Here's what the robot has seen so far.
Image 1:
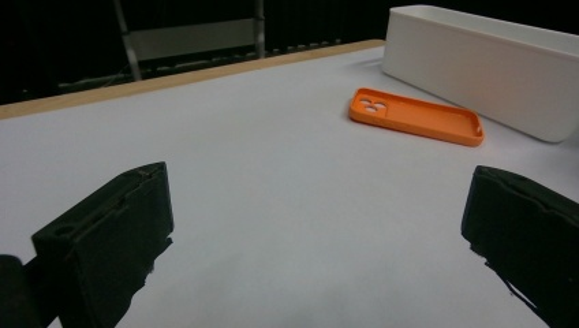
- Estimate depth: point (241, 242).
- ~8.4in
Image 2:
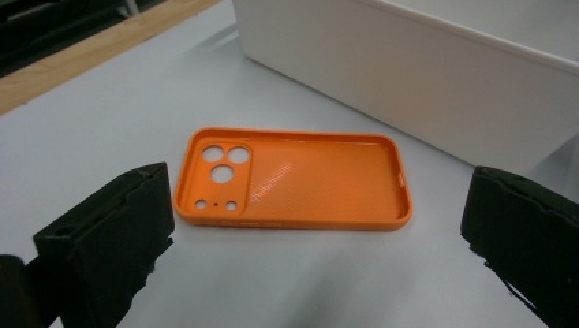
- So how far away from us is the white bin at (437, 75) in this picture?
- ~7.2in
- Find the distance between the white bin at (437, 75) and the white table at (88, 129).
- ~10.5in
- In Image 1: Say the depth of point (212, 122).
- ~13.5in
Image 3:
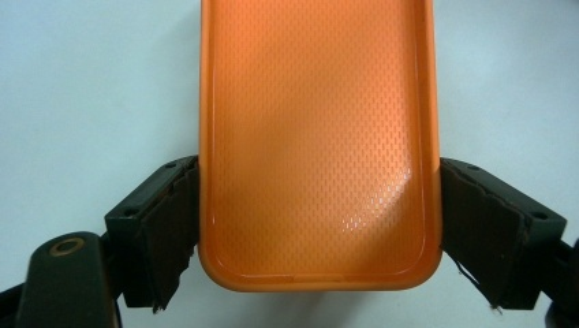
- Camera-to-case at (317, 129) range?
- ~3.7in
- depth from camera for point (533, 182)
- ~5.6in
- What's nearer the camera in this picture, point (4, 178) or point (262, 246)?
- Point (262, 246)
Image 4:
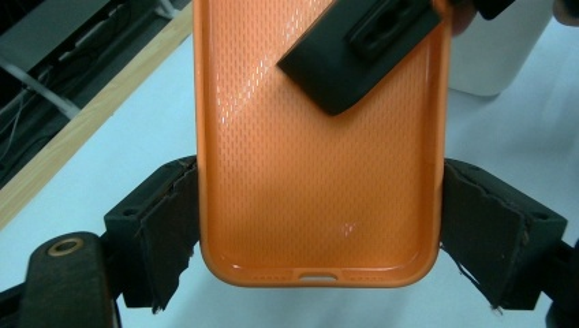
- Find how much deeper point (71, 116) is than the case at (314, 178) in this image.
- ~54.0in
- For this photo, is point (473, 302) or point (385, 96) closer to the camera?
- Point (385, 96)
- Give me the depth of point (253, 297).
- ~8.4in
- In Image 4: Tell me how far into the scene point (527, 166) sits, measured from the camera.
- ~8.2in
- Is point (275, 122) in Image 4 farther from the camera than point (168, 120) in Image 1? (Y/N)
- N
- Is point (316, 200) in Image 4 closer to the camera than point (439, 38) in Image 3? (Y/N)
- Y
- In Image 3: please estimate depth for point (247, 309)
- ~5.3in
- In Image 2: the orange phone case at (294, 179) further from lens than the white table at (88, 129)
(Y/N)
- N
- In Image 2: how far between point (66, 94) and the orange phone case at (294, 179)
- ~9.0in
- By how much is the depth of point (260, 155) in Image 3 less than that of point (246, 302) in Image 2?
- 2.9in
